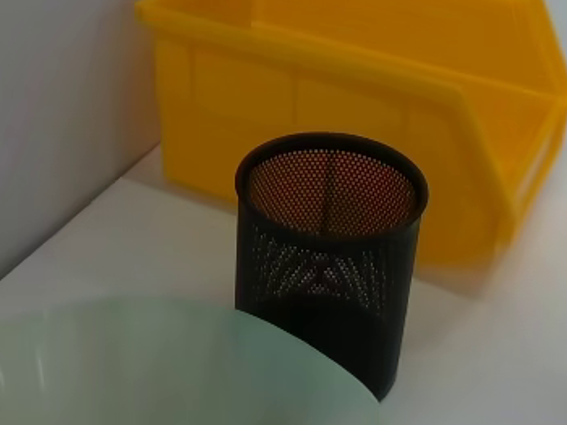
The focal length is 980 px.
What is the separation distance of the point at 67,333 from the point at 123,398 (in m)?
0.037

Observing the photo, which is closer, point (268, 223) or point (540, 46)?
point (268, 223)

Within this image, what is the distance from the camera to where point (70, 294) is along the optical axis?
1.685 feet

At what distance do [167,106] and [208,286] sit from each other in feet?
0.363

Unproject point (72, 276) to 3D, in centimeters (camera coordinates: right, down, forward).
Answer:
(-11.3, 3.4, 52.5)

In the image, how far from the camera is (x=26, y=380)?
1.355ft

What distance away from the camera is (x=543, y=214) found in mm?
595

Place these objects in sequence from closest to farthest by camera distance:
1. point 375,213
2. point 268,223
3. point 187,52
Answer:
point 268,223
point 375,213
point 187,52

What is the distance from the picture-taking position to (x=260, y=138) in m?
0.545

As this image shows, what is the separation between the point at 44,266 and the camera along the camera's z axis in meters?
0.531

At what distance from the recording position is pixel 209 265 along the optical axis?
0.542 meters

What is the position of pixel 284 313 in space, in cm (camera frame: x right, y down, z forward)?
(0.0, 4.3, 42.3)

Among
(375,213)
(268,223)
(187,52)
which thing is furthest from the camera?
(187,52)

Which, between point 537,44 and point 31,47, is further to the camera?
point 537,44

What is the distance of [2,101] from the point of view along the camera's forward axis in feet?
1.569

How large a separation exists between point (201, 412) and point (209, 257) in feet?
0.446

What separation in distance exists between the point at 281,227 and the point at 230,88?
0.515 ft

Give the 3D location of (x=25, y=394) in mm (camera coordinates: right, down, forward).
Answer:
(-108, 76, 412)

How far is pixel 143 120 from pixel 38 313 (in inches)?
8.66

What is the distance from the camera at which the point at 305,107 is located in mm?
518

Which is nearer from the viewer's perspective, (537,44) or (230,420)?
(230,420)

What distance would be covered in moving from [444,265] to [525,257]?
0.157ft

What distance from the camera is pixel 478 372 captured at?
0.485 metres
